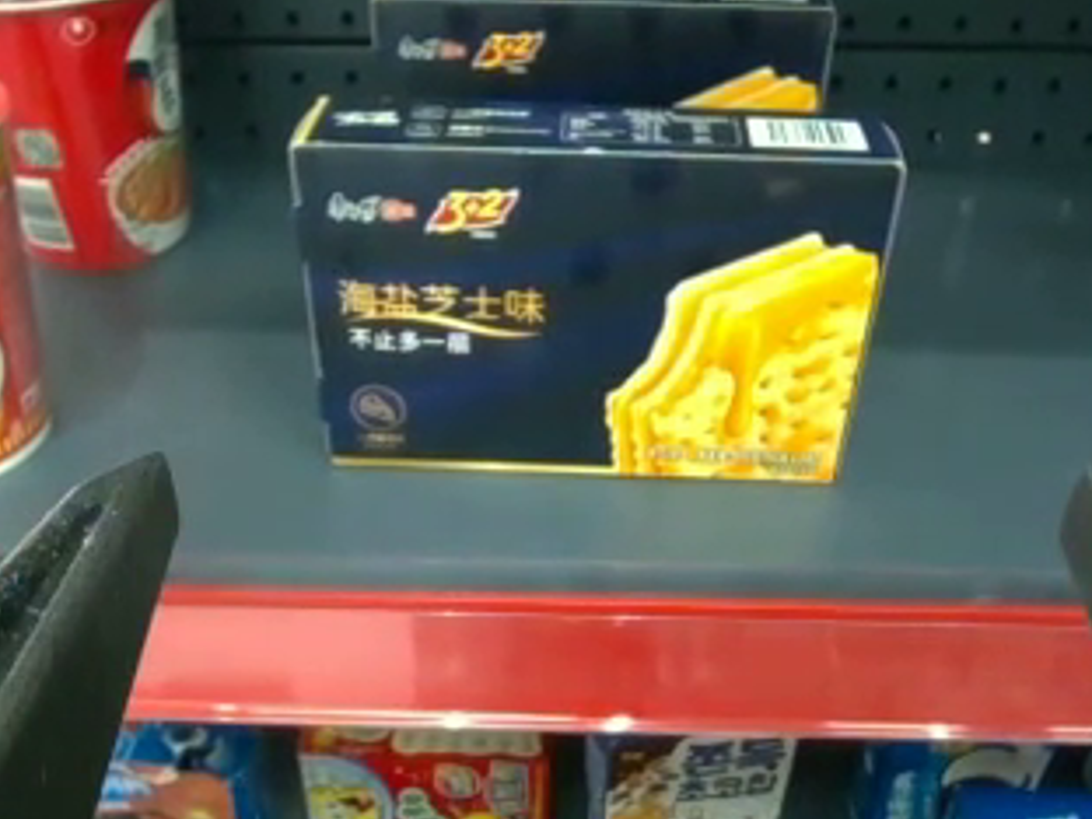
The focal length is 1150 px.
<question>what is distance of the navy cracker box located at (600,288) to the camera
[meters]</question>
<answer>~0.304 meters</answer>
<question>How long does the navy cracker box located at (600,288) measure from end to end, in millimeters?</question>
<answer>~152 millimeters</answer>
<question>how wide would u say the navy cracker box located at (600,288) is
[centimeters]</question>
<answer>~10.1 centimeters</answer>
